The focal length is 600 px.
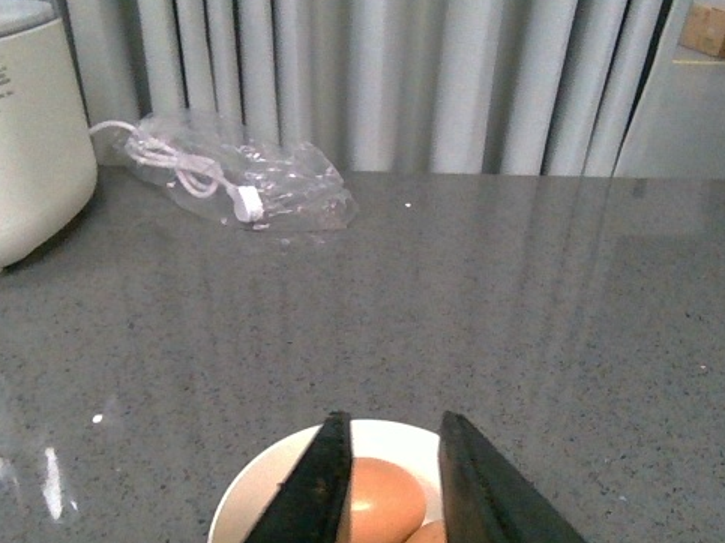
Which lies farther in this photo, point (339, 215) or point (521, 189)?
point (521, 189)

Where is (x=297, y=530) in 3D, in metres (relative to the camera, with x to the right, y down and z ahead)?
(-0.008, 0.031, 0.069)

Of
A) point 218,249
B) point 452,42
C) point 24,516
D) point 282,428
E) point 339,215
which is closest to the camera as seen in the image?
point 24,516

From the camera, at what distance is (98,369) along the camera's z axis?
1.167 feet

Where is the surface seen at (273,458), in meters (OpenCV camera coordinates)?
(-0.037, 0.078, 0.244)

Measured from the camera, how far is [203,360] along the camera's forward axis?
368 mm

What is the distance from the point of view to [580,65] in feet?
2.01

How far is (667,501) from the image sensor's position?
29.0 cm

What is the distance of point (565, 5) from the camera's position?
1.891 feet

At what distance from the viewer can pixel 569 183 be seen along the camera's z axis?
0.64m

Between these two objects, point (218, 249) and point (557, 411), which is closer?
point (557, 411)

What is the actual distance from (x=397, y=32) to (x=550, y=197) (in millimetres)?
223

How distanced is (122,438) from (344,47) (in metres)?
0.46

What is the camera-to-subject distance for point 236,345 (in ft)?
1.25

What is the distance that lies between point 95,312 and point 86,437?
4.78 inches

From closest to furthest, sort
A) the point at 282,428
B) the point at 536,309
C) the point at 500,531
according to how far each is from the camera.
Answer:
1. the point at 500,531
2. the point at 282,428
3. the point at 536,309

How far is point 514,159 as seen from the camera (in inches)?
26.51

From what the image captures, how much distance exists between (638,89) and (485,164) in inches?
6.67

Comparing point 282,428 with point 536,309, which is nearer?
point 282,428

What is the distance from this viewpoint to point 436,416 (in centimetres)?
33.6

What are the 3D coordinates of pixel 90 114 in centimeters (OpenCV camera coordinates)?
(-27.8, -16.0, 60.3)

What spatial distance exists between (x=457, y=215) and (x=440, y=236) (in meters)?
0.05

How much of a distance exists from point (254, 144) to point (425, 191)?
0.584ft
